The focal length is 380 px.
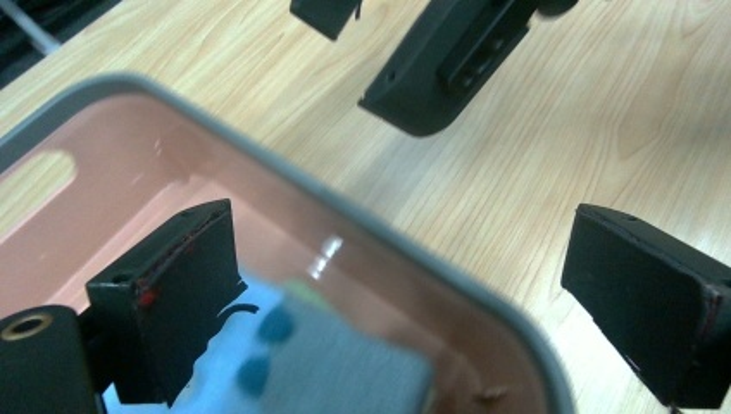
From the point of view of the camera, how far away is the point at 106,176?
0.23 meters

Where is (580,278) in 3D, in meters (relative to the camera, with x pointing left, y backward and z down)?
(-0.053, -0.093, 0.018)

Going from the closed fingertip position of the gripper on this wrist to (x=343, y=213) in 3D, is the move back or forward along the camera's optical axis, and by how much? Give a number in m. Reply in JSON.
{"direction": "forward", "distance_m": 0.039}

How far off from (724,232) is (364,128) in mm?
225

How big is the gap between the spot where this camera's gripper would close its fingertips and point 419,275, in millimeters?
35

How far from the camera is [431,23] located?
8.5 cm

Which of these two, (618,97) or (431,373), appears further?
(618,97)

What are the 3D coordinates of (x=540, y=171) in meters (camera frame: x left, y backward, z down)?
(-0.113, -0.240, -0.023)

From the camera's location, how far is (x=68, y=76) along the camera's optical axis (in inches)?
13.27

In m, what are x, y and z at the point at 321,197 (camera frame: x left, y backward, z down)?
(0.018, -0.156, -0.004)

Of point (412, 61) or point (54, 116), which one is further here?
point (54, 116)

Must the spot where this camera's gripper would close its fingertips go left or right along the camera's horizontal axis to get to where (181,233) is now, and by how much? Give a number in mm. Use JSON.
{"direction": "left", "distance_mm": 42}

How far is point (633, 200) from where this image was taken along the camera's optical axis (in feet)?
0.74

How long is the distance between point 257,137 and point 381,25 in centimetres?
14.7

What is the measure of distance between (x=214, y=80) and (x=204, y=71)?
17 mm

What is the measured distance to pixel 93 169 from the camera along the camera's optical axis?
0.22 meters

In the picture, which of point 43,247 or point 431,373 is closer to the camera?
point 431,373

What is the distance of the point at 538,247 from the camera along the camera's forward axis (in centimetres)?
21.8

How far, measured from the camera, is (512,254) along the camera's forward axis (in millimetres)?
218

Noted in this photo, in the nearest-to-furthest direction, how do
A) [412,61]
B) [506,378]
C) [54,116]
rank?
[412,61] → [506,378] → [54,116]

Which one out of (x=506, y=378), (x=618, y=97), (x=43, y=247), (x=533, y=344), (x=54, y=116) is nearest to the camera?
(x=533, y=344)

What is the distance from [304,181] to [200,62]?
0.23m

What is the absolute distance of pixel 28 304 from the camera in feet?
0.73

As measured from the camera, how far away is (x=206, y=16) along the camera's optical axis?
355 millimetres

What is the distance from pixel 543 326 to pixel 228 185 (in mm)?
208

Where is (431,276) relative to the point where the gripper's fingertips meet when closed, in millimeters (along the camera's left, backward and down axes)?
(-14, -22, 18)

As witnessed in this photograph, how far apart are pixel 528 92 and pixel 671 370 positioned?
0.788ft
